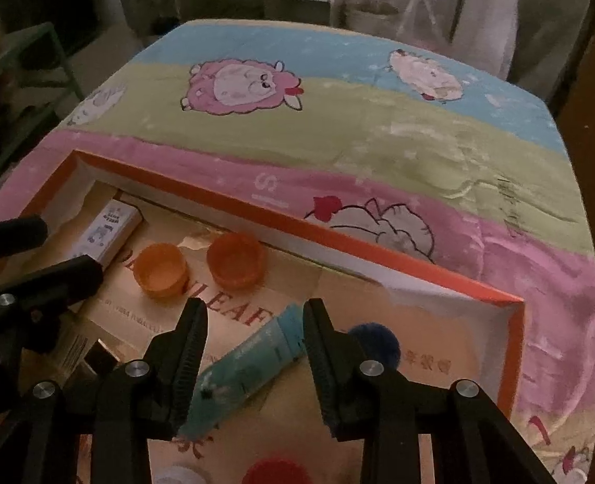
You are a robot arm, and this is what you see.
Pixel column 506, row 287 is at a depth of 17.7 cm.
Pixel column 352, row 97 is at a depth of 26.6 cm.
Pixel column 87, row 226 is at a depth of 18.6 cm.
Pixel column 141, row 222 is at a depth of 18.8 cm.
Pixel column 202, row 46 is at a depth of 32.9 cm.
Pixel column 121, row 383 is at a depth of 6.8 cm.
